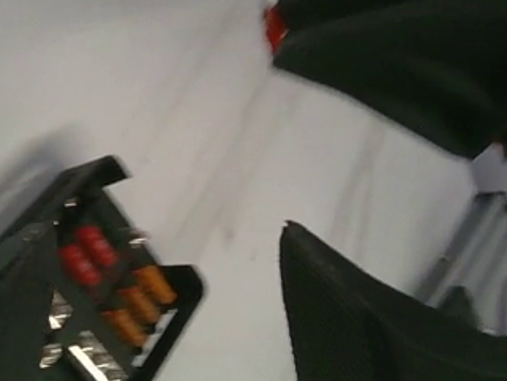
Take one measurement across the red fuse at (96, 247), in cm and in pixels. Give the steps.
True size ~ 2.0 cm
Edges: (82, 226), (110, 266)
Size in the image = sqrt((110 - 82)**2 + (266 - 226)**2) = 49 px
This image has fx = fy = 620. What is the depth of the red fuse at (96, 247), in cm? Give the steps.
Depth = focal length * true size / size in the image = 620 * 2.0 / 49 = 25.3 cm
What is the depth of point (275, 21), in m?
0.228
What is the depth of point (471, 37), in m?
0.196
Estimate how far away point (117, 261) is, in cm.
27.0
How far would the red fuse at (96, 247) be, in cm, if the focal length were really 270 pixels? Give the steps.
Depth = focal length * true size / size in the image = 270 * 2.0 / 49 = 11.0 cm
